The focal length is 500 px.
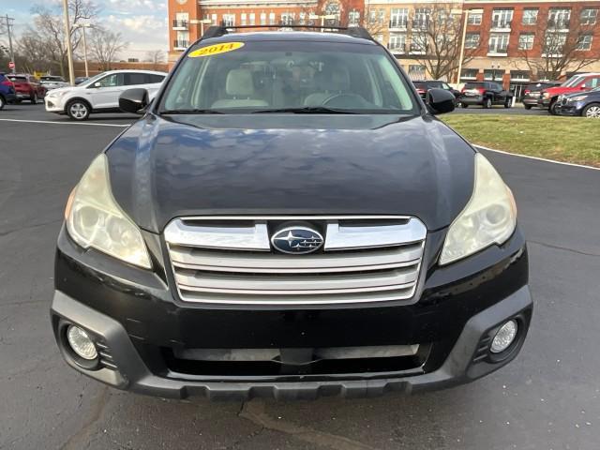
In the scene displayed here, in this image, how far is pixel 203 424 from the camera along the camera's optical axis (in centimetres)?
218

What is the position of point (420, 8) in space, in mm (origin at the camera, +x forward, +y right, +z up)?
(62438, 14954, 26824)

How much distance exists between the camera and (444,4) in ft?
192

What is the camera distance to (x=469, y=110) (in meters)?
27.3

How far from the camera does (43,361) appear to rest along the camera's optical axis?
2.63m

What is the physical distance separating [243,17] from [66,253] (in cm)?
8509

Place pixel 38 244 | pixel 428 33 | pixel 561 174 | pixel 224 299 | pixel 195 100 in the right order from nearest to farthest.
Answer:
pixel 224 299 → pixel 195 100 → pixel 38 244 → pixel 561 174 → pixel 428 33

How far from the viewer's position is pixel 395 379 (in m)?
1.79

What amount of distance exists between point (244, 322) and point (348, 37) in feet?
9.01

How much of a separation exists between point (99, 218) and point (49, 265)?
236cm

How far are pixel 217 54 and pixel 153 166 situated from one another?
1700 mm

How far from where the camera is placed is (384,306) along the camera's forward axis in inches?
67.7

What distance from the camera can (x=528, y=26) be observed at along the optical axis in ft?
208

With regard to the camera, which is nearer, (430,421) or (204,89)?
(430,421)

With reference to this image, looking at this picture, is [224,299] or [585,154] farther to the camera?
[585,154]

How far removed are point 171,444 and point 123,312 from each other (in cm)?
68

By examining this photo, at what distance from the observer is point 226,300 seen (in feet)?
5.62

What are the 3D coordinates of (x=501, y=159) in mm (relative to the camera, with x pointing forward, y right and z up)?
(8820, 3526, 1143)

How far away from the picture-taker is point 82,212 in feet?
6.41

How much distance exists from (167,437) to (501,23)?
7308 cm

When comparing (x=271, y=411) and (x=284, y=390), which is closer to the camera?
(x=284, y=390)

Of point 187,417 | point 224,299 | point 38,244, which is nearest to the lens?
point 224,299

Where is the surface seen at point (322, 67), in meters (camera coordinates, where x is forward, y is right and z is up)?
(3.35, 0.15, 1.04)
